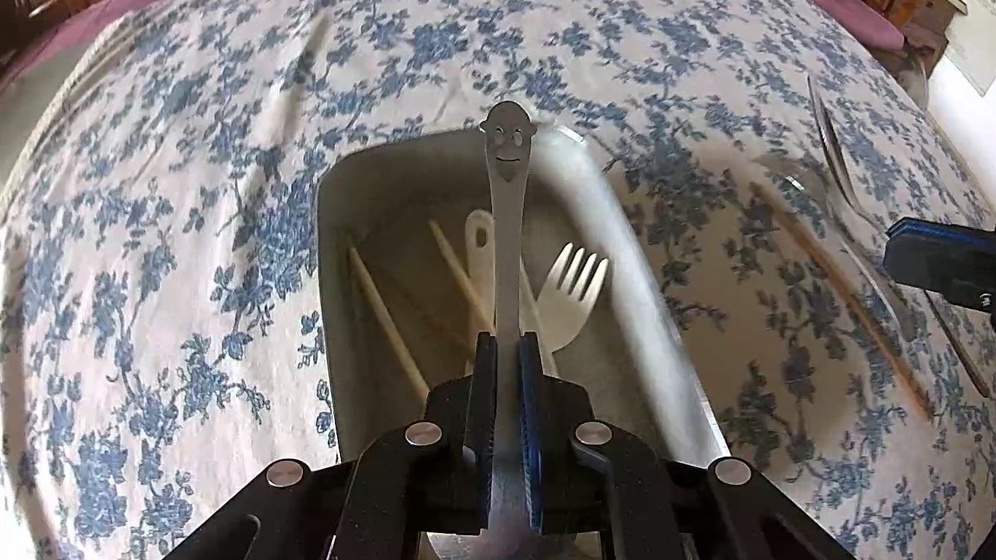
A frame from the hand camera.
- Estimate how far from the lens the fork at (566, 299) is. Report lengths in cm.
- I'd estimate 20.1cm.
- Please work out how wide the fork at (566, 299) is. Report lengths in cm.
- 2.5cm or so.
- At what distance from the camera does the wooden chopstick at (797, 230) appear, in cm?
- Somewhere near 24.8cm.
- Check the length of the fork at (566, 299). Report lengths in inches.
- About 1.7in.
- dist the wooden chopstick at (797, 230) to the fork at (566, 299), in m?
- roughly 0.171m
